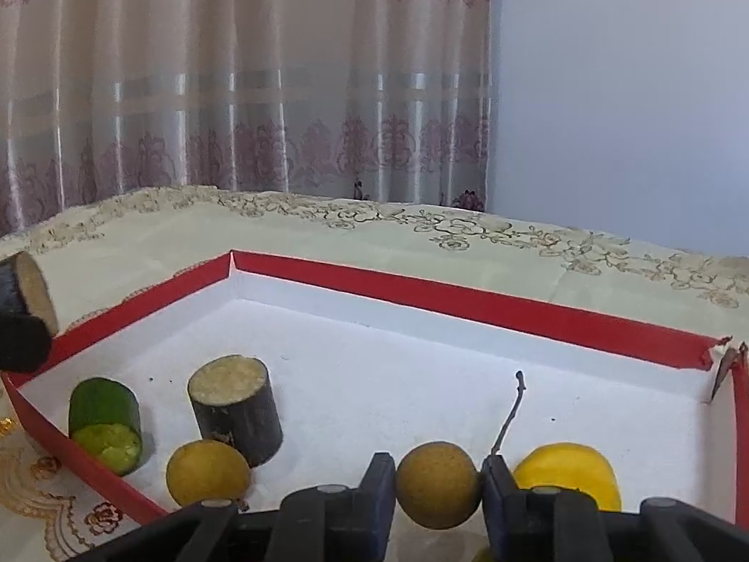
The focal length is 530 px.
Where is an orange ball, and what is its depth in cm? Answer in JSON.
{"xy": [208, 472], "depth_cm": 16.8}
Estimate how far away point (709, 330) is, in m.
0.338
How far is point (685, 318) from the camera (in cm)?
35.5
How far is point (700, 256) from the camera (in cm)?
49.2
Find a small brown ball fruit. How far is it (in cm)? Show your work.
Location: (438, 485)
Edges: (438, 441), (438, 530)
Size in the image = 530 − 441 = 89 px
Physical size ≈ 2.4 cm
Depth = focal length × physical size ÷ size in the image = 530 × 2.4 ÷ 89 = 14.3 cm
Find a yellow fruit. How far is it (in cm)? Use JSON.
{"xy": [567, 466], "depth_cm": 17.6}
